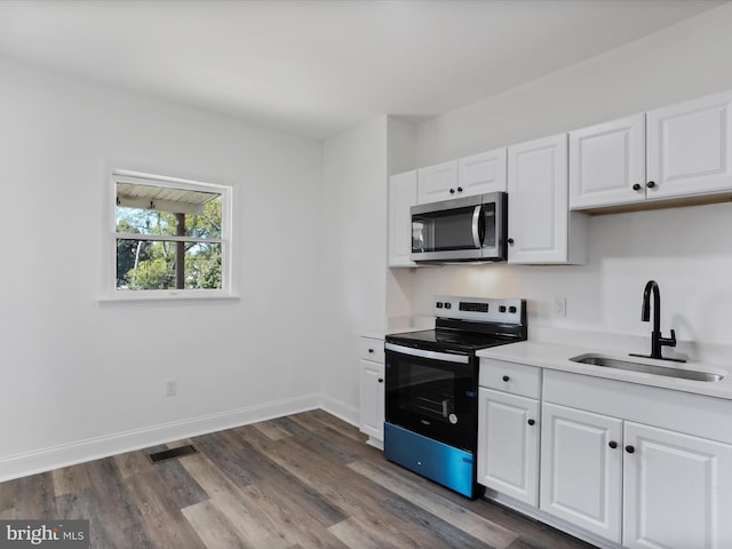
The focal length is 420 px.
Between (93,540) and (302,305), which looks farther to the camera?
(302,305)

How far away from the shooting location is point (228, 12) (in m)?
2.11

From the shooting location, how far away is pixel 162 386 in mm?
3217

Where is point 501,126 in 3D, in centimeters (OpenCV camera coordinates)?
(96, -105, 301)

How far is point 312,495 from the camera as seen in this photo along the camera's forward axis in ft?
8.07

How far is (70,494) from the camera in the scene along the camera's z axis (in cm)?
242

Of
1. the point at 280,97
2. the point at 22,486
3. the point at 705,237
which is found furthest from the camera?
the point at 280,97

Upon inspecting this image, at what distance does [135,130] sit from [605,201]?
3.13 m

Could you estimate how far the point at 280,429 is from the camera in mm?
3492

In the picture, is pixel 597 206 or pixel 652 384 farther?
pixel 597 206

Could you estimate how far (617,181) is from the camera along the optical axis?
213 cm

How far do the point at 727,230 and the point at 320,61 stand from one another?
237cm

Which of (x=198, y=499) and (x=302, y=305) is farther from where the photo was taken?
(x=302, y=305)

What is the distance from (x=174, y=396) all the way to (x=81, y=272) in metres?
1.13

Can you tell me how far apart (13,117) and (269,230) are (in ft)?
6.12

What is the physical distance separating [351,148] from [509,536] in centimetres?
309

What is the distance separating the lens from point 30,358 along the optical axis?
8.80ft

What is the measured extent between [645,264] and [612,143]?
0.68 meters

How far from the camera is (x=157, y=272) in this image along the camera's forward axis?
10.7 ft

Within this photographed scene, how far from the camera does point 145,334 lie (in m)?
3.14

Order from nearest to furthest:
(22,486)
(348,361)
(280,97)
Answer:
(22,486) → (280,97) → (348,361)

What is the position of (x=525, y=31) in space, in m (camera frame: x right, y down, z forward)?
(0.85, -1.30, 2.26)

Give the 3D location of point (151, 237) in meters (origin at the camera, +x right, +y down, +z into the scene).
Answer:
(-1.63, -0.28, 3.21)
